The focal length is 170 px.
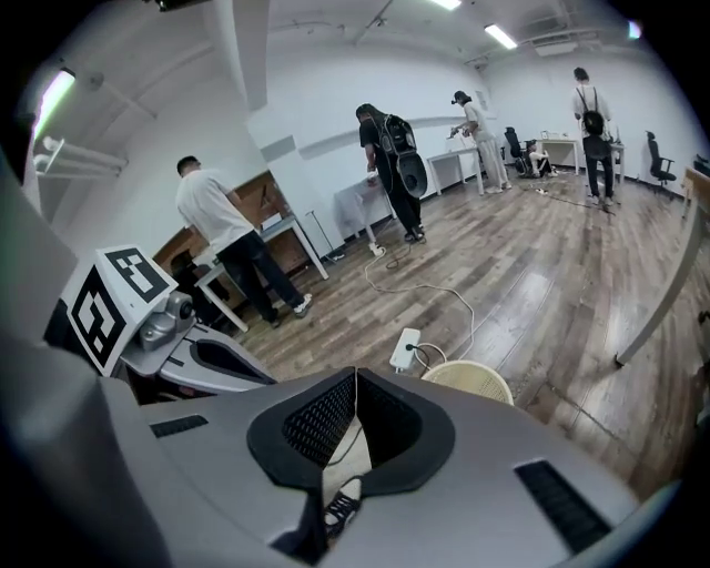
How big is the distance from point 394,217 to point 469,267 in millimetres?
1759

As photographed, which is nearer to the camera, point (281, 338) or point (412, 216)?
point (281, 338)

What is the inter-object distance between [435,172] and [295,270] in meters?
2.944

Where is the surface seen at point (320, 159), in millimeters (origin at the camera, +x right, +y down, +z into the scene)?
(-471, -1578, 1785)

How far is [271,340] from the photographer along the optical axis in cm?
128.6

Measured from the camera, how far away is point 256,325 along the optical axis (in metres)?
1.564

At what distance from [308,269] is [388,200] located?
1.609m

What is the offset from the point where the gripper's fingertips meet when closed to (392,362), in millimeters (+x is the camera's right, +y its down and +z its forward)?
(174, 324, 643)

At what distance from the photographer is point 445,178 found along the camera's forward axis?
8.945 ft

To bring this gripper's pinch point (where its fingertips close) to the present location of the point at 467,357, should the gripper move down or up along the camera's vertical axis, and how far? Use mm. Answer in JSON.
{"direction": "down", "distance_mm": 278}

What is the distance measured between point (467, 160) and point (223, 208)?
442.9 centimetres

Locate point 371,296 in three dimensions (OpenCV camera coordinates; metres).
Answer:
(0.104, 0.096, 1.248)

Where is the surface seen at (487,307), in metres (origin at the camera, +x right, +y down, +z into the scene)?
(0.710, 0.130, 0.769)

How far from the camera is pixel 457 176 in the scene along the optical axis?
2836 mm

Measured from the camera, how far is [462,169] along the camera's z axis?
2.802m

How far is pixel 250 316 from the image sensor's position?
1.785 meters

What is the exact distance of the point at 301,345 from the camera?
111.6cm

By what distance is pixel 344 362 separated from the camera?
2.906 ft

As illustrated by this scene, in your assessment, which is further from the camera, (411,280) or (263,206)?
(263,206)

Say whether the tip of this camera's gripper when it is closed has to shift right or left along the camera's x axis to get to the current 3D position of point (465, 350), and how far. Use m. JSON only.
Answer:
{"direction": "right", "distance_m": 0.507}

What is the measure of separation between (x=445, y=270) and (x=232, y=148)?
244.9 centimetres

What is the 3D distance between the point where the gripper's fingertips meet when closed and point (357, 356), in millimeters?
852

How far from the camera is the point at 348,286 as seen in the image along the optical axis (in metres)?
1.483

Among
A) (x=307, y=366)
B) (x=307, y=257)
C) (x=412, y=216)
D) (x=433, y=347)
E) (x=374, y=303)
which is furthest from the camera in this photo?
(x=307, y=257)

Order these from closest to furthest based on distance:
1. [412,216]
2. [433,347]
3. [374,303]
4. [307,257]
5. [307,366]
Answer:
[433,347]
[307,366]
[374,303]
[412,216]
[307,257]

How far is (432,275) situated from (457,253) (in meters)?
0.343
